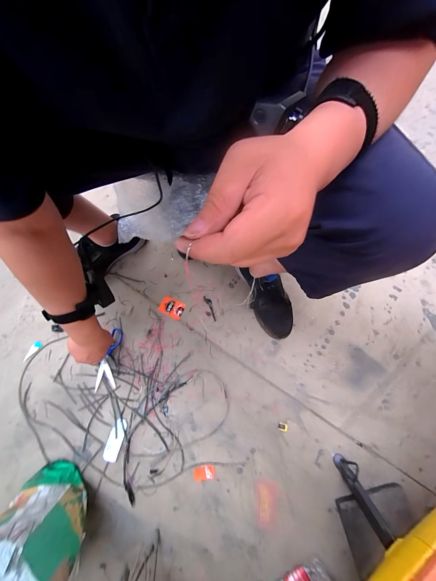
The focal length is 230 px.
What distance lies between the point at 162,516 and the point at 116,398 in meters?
0.284

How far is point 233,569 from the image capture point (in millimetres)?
511

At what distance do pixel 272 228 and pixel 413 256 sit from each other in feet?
0.648

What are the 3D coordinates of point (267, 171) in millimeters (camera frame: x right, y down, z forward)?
(29, -70, 137)

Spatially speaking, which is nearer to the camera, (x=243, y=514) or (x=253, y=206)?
(x=253, y=206)

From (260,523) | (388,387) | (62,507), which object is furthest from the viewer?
(388,387)

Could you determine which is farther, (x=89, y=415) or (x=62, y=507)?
(x=89, y=415)

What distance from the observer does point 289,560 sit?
51.4cm

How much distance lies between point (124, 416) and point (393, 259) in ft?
2.148

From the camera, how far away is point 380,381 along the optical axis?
62.9 centimetres

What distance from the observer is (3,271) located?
714 mm

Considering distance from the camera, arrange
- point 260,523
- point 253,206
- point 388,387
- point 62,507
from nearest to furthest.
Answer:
1. point 253,206
2. point 62,507
3. point 260,523
4. point 388,387

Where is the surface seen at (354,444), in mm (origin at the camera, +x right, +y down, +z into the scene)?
(341, 387, 585)

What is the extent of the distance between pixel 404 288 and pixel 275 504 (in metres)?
0.689

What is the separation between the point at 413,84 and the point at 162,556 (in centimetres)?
89.7

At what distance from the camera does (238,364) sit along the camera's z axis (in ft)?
2.089

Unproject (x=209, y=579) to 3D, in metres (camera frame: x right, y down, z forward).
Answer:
(-0.019, 0.624, 0.504)

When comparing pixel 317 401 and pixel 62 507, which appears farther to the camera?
pixel 317 401

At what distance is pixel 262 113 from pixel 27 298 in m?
0.788

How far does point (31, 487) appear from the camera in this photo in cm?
49.1

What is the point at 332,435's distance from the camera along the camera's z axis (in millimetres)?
591

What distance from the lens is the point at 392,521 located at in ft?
1.692

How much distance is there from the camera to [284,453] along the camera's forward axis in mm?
580
